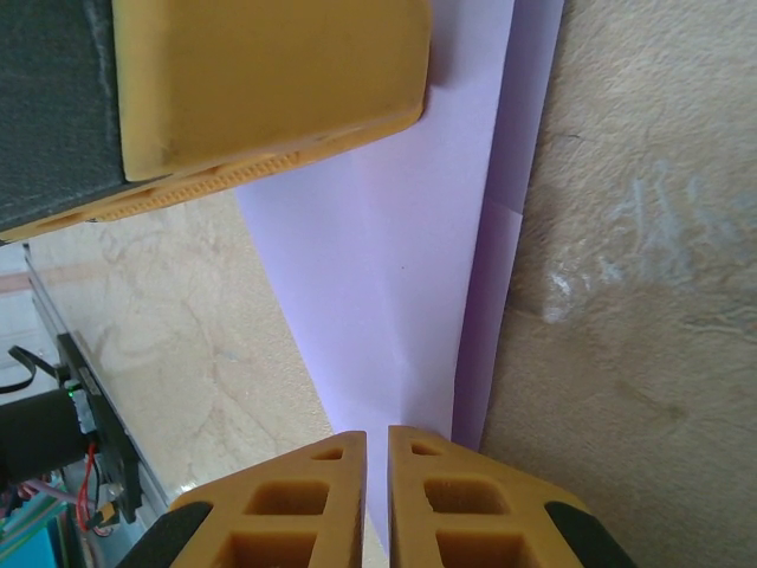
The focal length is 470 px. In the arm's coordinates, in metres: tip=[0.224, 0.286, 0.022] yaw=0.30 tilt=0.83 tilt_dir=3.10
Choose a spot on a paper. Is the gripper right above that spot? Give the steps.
Paper: at (367, 236)
Where the gripper would land: (420, 427)
Error right in the image: about -0.014 m
Error up in the image: about 0.041 m
Image right, in the arm's axes = (cos(yaw), sin(yaw)) = (cos(0.30), sin(0.30)) = (0.955, 0.296)
Image up, in the arm's axes = (-sin(yaw), cos(yaw)) = (-0.296, 0.955)
Move = error right * image right + error up * image up = -0.014 * (0.955, 0.296) + 0.041 * (-0.296, 0.955) = (-0.026, 0.035) m
Target = tip + move = (0.224, 0.286) + (-0.026, 0.035) = (0.198, 0.321) m
Length of the move = sqrt((-0.026)^2 + 0.035^2) = 0.044 m
Lined up (within 0.02 m)? 0.044 >= 0.02, so no
